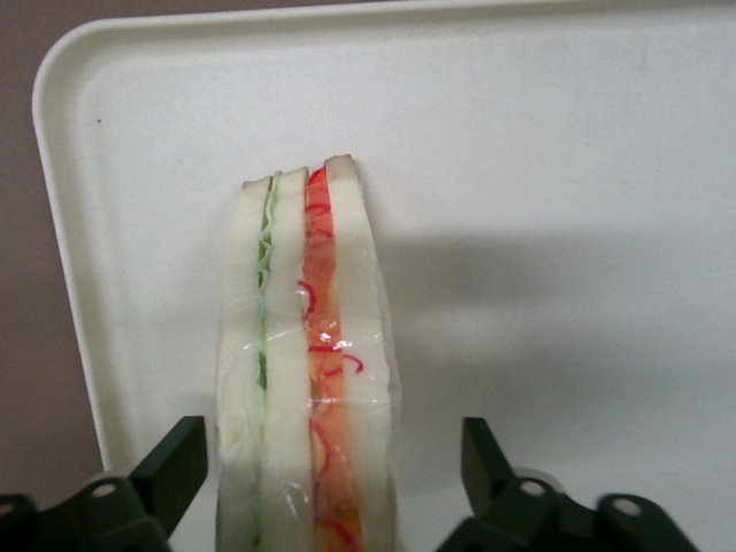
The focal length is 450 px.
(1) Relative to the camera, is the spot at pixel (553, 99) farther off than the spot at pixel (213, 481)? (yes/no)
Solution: No
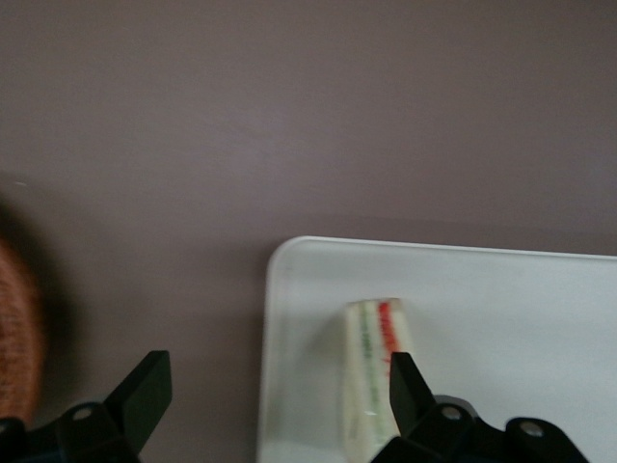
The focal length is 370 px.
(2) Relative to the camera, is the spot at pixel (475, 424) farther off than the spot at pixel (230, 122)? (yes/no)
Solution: No
